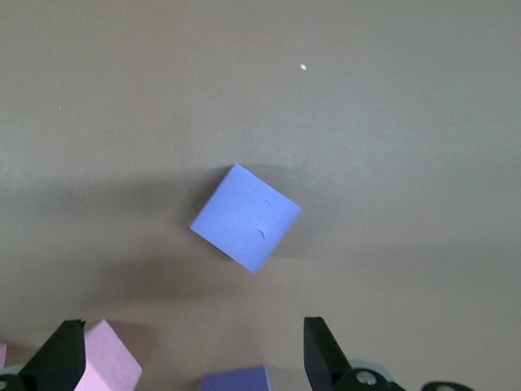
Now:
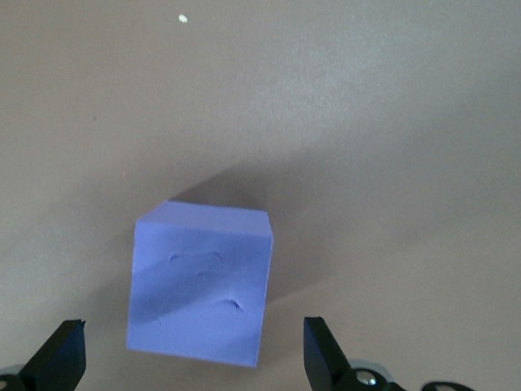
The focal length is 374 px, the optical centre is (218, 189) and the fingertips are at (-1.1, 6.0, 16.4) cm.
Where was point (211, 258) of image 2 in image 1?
[265, 203]
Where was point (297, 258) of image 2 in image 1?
[294, 237]
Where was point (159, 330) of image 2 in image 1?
[214, 226]
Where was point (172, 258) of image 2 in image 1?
[244, 192]
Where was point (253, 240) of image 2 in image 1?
[291, 206]
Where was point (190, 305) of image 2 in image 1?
[238, 221]
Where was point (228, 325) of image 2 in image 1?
[253, 244]
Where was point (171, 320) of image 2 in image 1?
[224, 224]
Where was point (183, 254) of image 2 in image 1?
[251, 193]
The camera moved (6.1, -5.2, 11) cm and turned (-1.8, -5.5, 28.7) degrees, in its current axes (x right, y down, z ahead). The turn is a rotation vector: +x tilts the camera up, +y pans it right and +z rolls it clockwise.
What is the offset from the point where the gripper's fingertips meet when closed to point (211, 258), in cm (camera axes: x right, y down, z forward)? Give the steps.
Match in image 1: (265, 203)
Lens distortion: small
With the camera's turn undone = (265, 203) rotated by (1.8, 5.5, -28.7) degrees = (299, 158)
Parallax in y = 158 - 258 = -100 px
Pixels from centre = 158 - 189 = -31 px
Depth = (focal length × move down - pixels from centre × move ahead) / parallax = (374 × (-5.2) - (-31) × 11) / (-100) = (-1944.8 - (-341)) / (-100) = -1603.8 / (-100) = 16.0 cm
Right of the camera = (x - centre x) × depth / focal length = (211 - 218) × 16.0 / 374 = -0.3 cm
Down from the camera = (y - centre y) × depth / focal length = (258 - 189) × 16.0 / 374 = 3.0 cm
Offset = (right, down, depth) - fingertips = (-0.3, 3.0, 16.0) - (-1.1, 6.0, 16.4) = (0.8, -3.0, -0.4) cm
Is that point where the fingertips would close? no
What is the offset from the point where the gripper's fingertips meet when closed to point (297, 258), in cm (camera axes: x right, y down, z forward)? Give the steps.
Match in image 1: (294, 237)
Lens distortion: small
With the camera's turn undone = (294, 237) rotated by (1.8, 5.5, -28.7) degrees = (342, 174)
Parallax in y = 174 - 258 = -84 px
Pixels from centre = 174 - 189 = -15 px
Depth = (focal length × move down - pixels from centre × move ahead) / parallax = (374 × (-5.2) - (-15) × 11) / (-84) = (-1944.8 - (-165)) / (-84) = -1779.8 / (-84) = 21.2 cm
Right of the camera = (x - centre x) × depth / focal length = (297 - 218) × 21.2 / 374 = 4.5 cm
Down from the camera = (y - centre y) × depth / focal length = (258 - 189) × 21.2 / 374 = 3.9 cm
Offset = (right, down, depth) - fingertips = (4.5, 3.9, 21.2) - (-1.1, 6.0, 16.4) = (5.6, -2.1, 4.8) cm
Is that point where the fingertips would close? no
